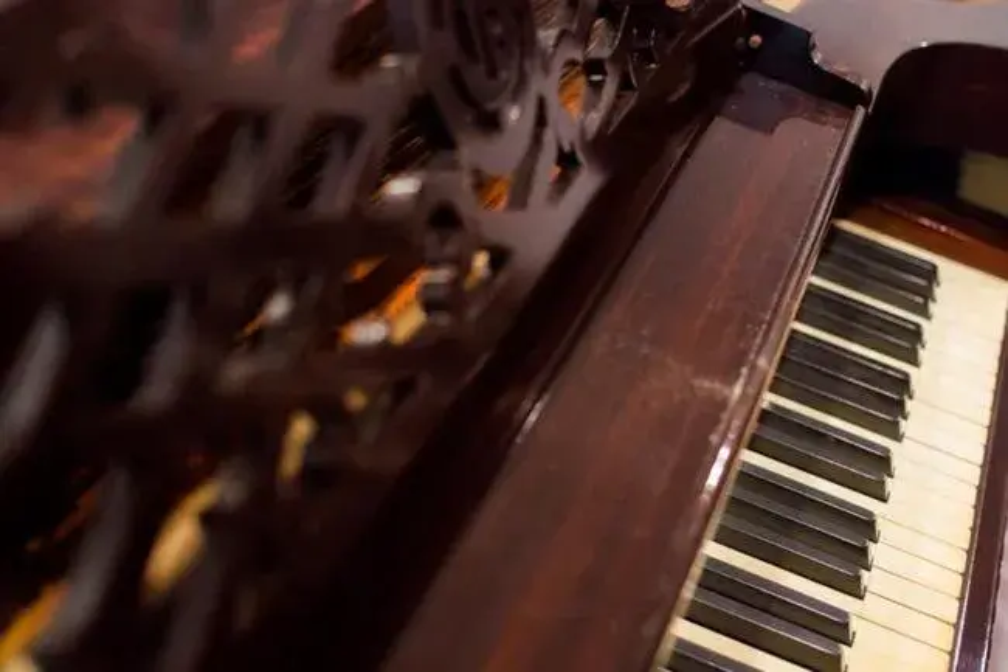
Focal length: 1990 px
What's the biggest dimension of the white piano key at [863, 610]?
0.145 m
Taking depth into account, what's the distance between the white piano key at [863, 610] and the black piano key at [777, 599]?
0.062 m
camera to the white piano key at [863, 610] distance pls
1.096 m
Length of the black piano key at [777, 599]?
0.086 m
